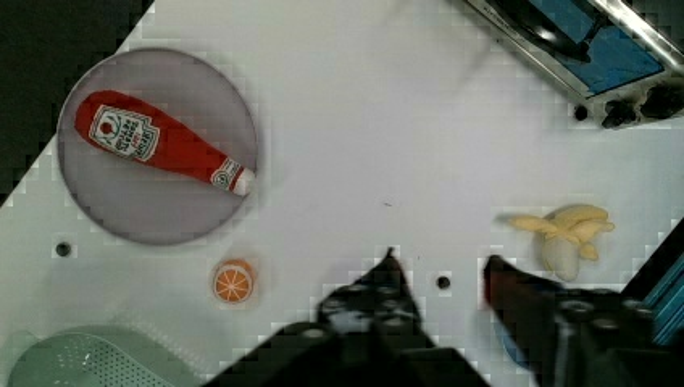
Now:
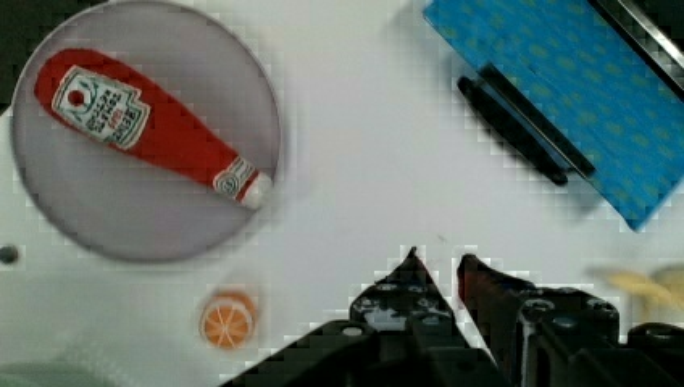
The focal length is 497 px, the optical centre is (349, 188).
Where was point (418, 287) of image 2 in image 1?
on the gripper
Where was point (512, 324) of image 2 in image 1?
on the gripper
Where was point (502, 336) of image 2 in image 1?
on the gripper
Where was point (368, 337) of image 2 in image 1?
on the gripper
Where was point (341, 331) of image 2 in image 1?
on the gripper
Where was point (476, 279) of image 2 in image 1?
on the gripper
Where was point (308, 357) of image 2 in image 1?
on the gripper
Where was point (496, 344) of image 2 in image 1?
on the gripper
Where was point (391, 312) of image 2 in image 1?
on the gripper
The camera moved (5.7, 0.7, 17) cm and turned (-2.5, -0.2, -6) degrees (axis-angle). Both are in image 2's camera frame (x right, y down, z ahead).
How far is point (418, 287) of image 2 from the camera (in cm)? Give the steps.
Match in image 1: it moves with the camera, so can't triangulate
Depth by eye: about 13.6 cm
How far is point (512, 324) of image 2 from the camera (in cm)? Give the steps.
Match in image 1: it moves with the camera, so can't triangulate
Depth by eye: about 11.4 cm
